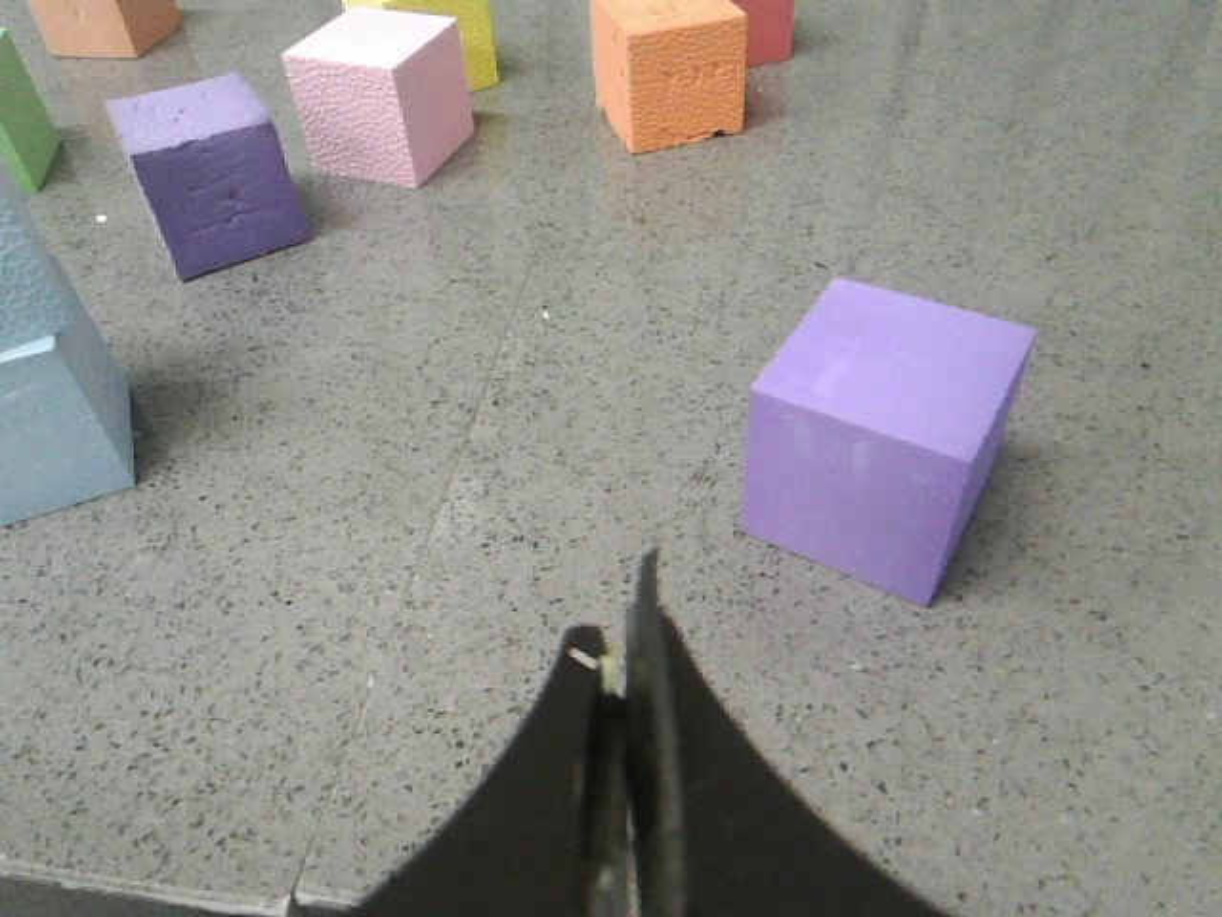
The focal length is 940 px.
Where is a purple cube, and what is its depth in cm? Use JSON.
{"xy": [881, 405], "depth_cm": 24.4}
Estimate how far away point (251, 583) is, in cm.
29.0
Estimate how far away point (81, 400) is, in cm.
29.8
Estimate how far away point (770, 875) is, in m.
0.065
